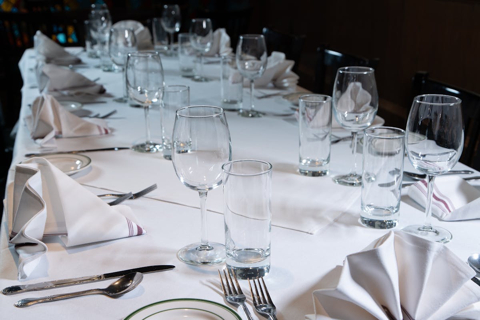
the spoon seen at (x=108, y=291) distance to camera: 92.3 cm
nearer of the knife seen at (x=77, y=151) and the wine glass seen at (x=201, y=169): the wine glass
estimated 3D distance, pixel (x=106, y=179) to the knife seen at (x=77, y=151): 17.2 cm
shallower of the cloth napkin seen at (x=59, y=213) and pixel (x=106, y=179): the cloth napkin seen at (x=59, y=213)
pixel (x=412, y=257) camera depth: 88.6 cm
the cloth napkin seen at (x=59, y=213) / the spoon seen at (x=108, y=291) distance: 17.8 cm
